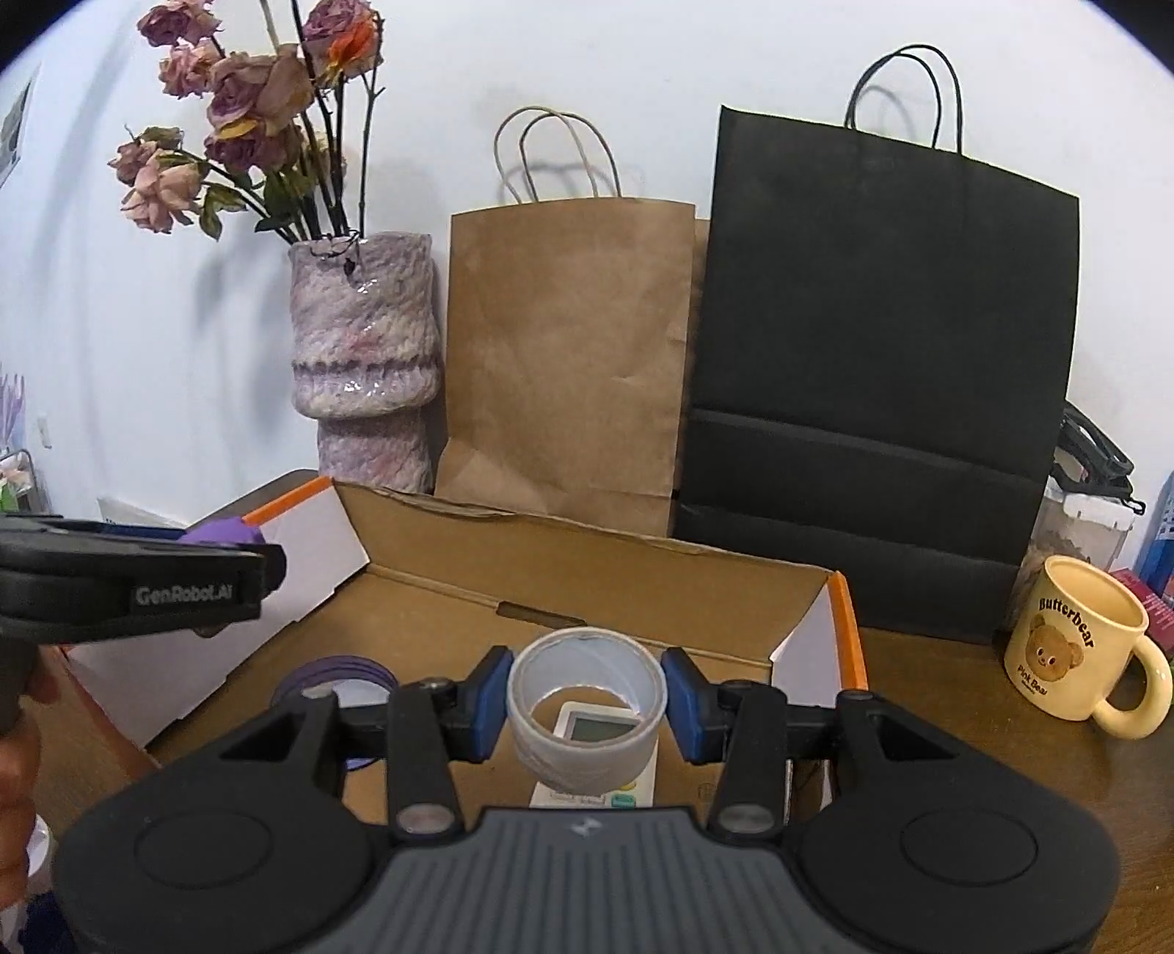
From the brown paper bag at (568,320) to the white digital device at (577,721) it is 277mm.
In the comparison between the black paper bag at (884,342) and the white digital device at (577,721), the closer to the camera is the white digital device.
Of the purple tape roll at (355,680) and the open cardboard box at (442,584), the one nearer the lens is the purple tape roll.
